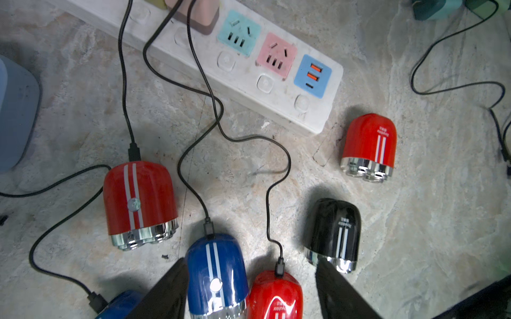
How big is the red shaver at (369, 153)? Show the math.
Real span ≈ 7.0 cm
Opposite edges: (364, 179), (377, 114)
Span in pixels = sqrt((377 - 364)^2 + (179 - 114)^2) = 66 px
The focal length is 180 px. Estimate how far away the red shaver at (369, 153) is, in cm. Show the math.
Depth = focal length * real span / span in pixels = 180 * 7.0 / 66 = 19.1 cm
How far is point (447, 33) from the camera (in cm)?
25.7
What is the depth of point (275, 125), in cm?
20.7
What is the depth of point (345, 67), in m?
0.228
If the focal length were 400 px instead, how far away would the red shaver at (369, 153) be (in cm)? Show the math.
Depth = focal length * real span / span in pixels = 400 * 7.0 / 66 = 42.4 cm
